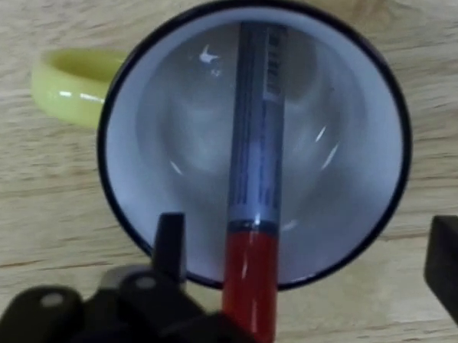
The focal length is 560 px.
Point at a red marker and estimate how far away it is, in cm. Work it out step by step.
Location: (251, 227)
Edges: (229, 183), (279, 185)
Size in the image = √((279 − 229)² + (185 − 183)²) = 50 px
True size ≈ 1.7 cm
Depth = focal length × true size / size in the image = 560 × 1.7 / 50 = 19.0 cm
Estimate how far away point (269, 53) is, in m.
0.207
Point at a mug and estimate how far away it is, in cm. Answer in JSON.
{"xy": [336, 162], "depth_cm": 20.3}
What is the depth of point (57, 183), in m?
0.274
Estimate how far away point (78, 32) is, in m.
0.245
